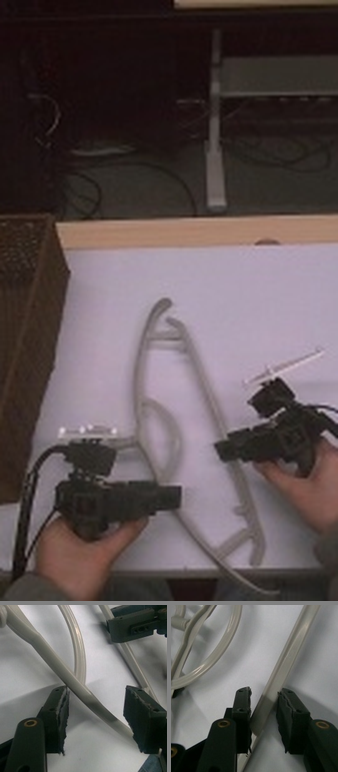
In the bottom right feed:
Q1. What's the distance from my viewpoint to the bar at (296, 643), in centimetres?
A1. 9.7 cm

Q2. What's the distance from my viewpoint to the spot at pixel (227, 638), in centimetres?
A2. 13.6 cm

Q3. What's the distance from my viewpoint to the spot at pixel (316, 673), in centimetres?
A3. 11.0 cm

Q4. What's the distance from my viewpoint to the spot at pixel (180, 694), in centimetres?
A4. 15.4 cm

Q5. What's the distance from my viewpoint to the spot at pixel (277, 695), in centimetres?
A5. 9.2 cm

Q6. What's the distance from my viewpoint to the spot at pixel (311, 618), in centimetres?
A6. 9.7 cm

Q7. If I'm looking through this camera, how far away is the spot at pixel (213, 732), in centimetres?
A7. 6.1 cm

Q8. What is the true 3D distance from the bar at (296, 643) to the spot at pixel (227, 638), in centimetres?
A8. 6.6 cm

